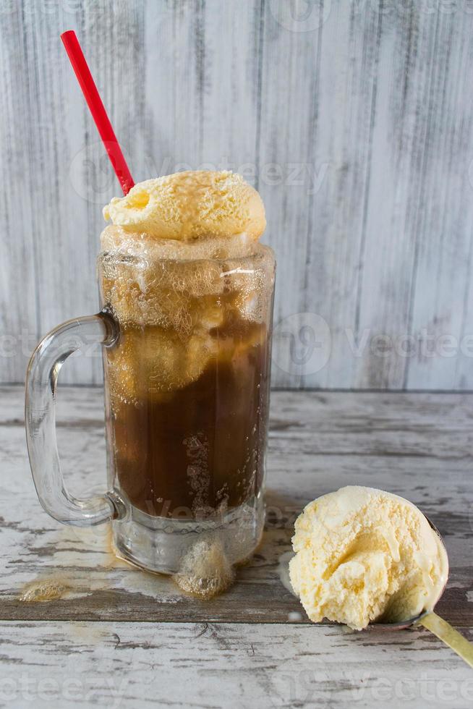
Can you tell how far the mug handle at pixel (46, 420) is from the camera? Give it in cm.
46.5 cm
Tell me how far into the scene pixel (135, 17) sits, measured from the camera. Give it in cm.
66.4 cm
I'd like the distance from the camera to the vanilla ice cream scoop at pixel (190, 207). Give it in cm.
44.3 cm
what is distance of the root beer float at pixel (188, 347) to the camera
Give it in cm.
45.3 cm
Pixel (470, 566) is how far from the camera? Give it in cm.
48.8 cm
